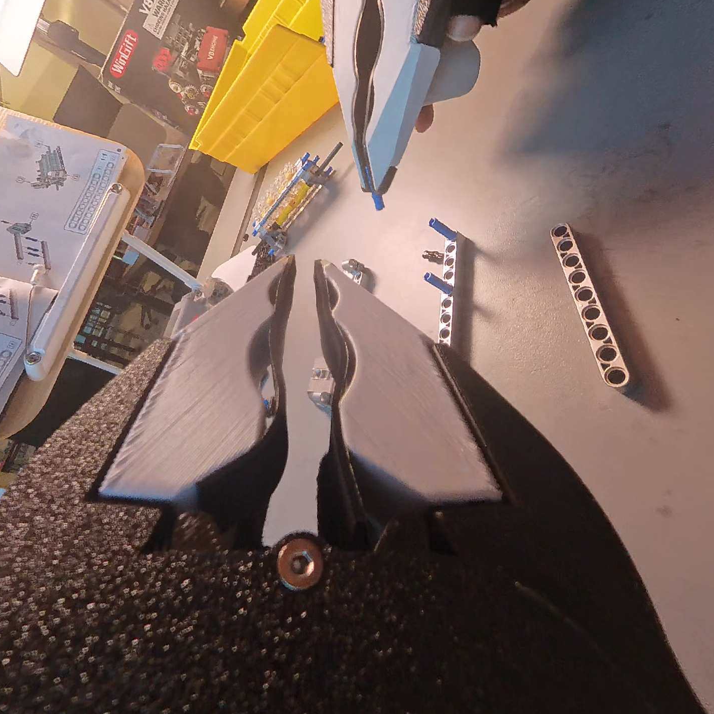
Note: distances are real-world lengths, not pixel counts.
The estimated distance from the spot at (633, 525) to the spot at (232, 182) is 73 cm.
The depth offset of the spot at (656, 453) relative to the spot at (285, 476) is -14 cm.
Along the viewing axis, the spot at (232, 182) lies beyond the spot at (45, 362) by 36 cm.
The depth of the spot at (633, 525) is 14 cm.
